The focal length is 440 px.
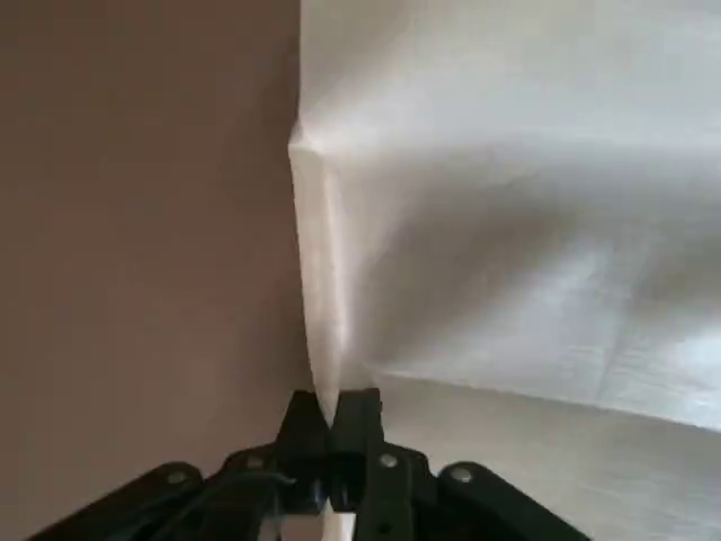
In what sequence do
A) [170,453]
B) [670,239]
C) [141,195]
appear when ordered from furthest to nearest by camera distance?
[170,453] > [141,195] > [670,239]

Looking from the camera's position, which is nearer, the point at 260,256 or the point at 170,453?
the point at 260,256

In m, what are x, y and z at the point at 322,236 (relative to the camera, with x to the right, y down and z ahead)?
(-0.015, -0.014, 0.159)

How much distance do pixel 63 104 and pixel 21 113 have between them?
0.75 inches

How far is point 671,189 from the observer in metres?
0.135

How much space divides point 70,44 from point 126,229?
65 mm

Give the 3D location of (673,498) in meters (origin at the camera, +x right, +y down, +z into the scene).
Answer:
(0.114, 0.082, 0.159)

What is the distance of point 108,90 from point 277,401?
135 millimetres

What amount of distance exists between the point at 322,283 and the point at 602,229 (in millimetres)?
98

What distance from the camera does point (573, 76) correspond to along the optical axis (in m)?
0.129

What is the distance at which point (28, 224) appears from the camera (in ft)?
0.587

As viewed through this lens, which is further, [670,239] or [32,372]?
[32,372]

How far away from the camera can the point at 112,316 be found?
188 millimetres

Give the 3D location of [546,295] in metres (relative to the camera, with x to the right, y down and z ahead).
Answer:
(0.064, 0.007, 0.152)

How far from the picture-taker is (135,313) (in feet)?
0.607

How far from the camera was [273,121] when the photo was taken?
0.479ft

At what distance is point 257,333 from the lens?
0.577 feet

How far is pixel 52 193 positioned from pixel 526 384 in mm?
199

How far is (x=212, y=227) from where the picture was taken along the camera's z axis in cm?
16.3

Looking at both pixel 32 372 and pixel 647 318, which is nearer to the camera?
pixel 647 318

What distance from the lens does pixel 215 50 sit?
0.140 m

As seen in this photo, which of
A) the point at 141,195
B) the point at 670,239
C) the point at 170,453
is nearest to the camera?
the point at 670,239

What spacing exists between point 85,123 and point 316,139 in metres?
0.086
